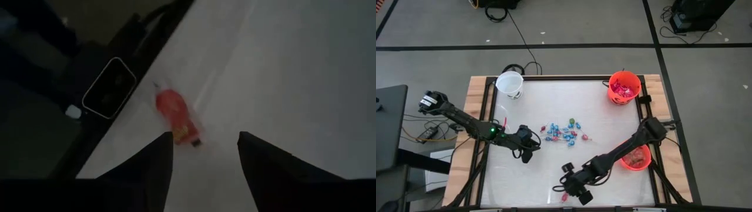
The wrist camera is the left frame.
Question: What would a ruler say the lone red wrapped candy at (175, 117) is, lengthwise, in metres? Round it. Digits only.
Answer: 0.05

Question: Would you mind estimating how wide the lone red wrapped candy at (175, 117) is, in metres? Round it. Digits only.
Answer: 0.02

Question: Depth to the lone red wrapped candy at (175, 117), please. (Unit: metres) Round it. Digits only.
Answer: 0.16

